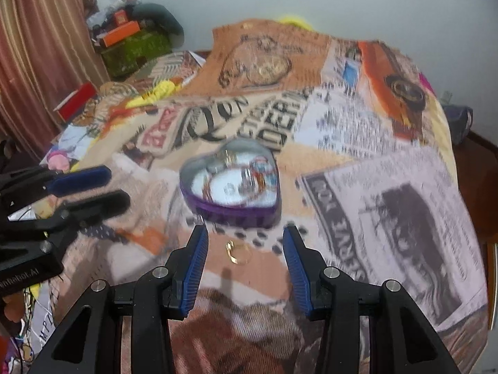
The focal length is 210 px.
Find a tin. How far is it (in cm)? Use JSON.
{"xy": [235, 209], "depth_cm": 18.5}
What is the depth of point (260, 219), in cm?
19.3
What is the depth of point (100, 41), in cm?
111.5
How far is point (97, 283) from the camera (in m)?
0.06
